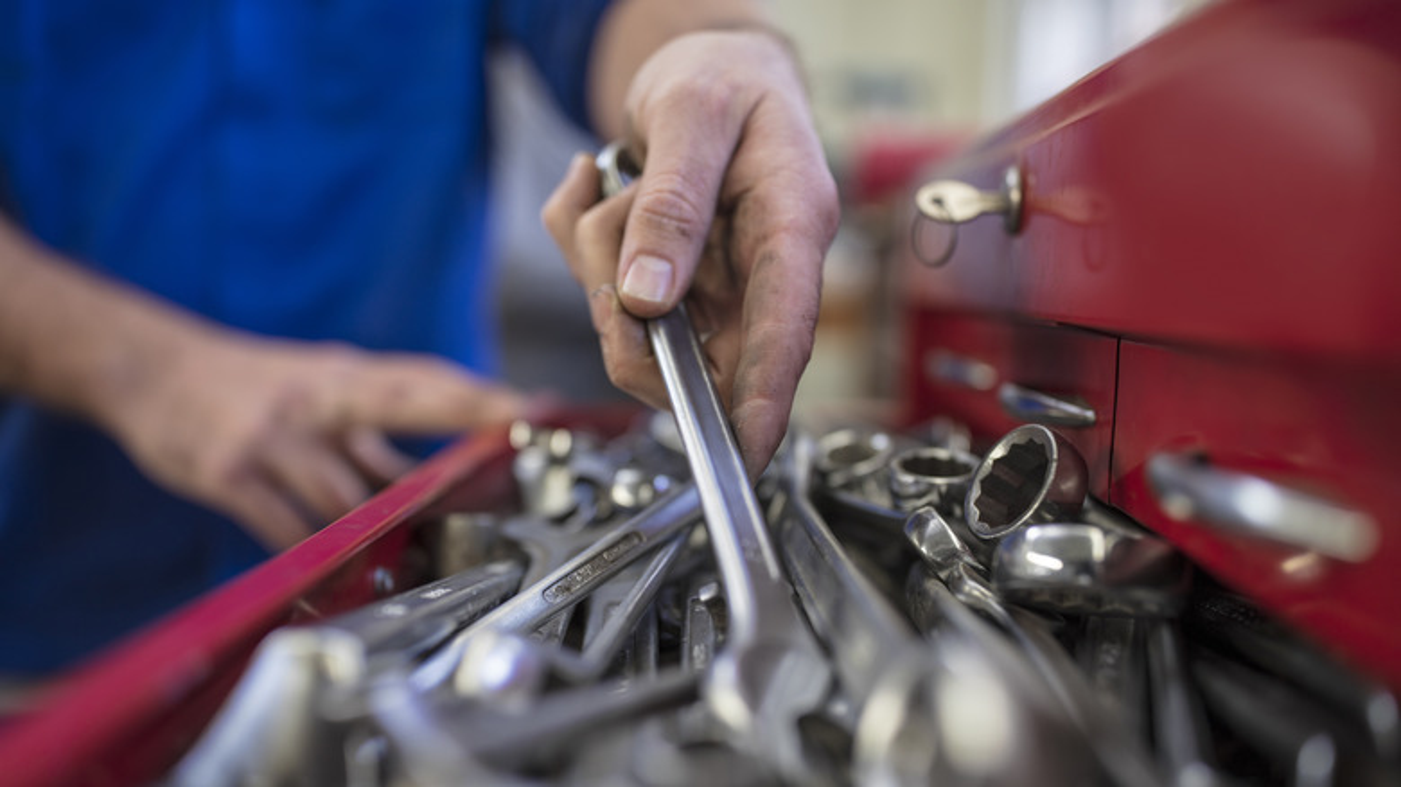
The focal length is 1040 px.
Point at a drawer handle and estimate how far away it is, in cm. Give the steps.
Position in the image: (1260, 507)
Edge pixels: (1148, 473), (1376, 543)
Size in pixels = sqrt((1376 - 1148)^2 + (543 - 473)^2) = 239 px
Physical size ≈ 7.2 cm
Depth = focal length * physical size / size in pixels = 1040 * 7.2 / 239 = 31.3 cm
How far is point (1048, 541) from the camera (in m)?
0.38
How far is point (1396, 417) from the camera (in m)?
0.30
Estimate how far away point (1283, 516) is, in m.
0.31
